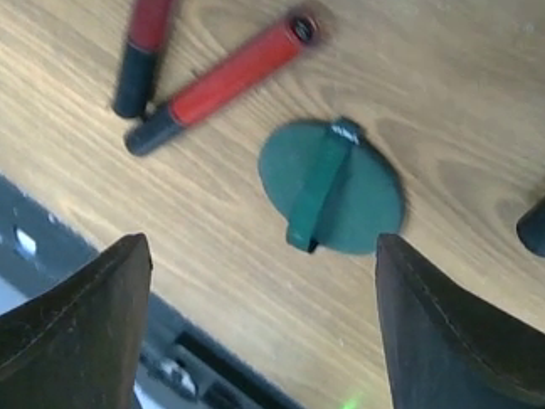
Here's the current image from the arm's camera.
[request] Measured from the camera, is the surface at [355, 399] farther than the surface at [251, 15]? Yes or no?
[reply] yes
[request] Measured from the camera, is the surface at [157, 170] farther than the surface at [465, 76]? Yes or no?
[reply] yes
[request] Measured from the camera, is the surface at [488, 258] farther than the surface at [527, 339]? Yes or no?
[reply] yes
[request] Where along the depth axis is the surface at [254, 130], counting from the camera in cm?
[reply] 22.8
[request] what's the real distance the surface at [157, 170] to the surface at [465, 76]
Answer in cm.
[reply] 14.9
[request] how far the surface at [355, 399] from the surface at [254, 130]
Answer in cm.
[reply] 14.6
[request] What is the distance between the surface at [488, 258] and the surface at [251, 15], measured point to point in cm?
[reply] 10.4
